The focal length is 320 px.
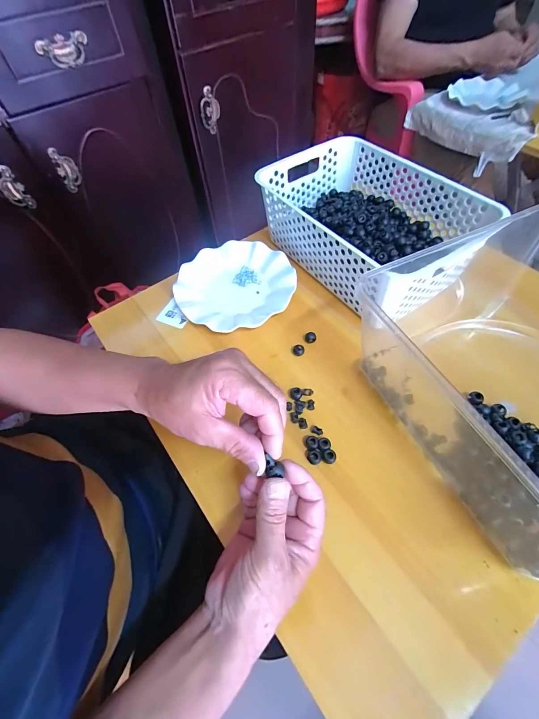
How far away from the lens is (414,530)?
12.58 inches

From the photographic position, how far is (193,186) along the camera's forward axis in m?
0.842

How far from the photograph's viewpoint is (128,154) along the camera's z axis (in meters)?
0.738

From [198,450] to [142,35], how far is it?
2.576 feet

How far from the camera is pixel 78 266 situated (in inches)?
37.56

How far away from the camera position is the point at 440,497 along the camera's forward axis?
329mm

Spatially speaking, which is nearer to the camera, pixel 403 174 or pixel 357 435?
pixel 357 435

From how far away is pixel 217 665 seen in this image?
0.218 metres

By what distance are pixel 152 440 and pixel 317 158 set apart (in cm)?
52.2

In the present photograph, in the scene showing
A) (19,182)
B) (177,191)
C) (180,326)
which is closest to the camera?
(180,326)

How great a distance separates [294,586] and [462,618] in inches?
6.51

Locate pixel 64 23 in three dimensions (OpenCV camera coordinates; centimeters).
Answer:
(-35.7, -58.3, 54.9)

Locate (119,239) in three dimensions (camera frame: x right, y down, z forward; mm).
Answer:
(-437, -349, 918)

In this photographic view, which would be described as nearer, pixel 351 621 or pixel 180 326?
pixel 351 621

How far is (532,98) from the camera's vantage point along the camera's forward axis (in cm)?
81.1

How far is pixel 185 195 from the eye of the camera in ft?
2.771

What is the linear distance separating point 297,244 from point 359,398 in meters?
0.252

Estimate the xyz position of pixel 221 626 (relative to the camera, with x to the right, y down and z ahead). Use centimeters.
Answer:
(-3.5, 19.4, 23.0)

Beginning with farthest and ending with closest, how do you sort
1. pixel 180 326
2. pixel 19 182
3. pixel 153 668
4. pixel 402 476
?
pixel 19 182
pixel 180 326
pixel 402 476
pixel 153 668

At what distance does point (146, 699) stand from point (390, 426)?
0.318m

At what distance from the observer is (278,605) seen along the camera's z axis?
8.92 inches

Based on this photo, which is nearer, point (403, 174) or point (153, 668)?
point (153, 668)

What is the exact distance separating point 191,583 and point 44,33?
34.57 inches
